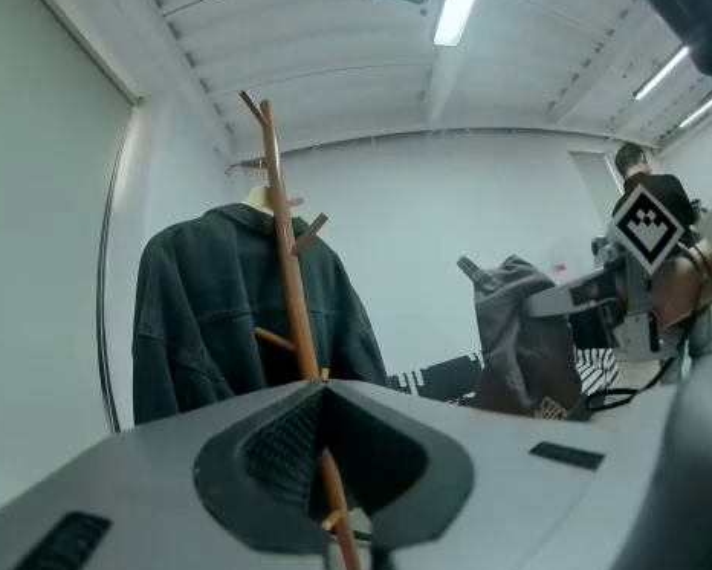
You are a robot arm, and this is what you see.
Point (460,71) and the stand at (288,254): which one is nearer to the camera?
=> It looks like the stand at (288,254) is nearer.
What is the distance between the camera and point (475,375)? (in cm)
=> Approximately 184.9 cm.
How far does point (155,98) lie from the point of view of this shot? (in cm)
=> The camera is 85.2 cm from point (155,98).
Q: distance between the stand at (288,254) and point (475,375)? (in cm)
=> Just about 201.8 cm.
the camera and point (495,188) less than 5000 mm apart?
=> yep
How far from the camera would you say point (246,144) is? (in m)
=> Approximately 1.926 m.
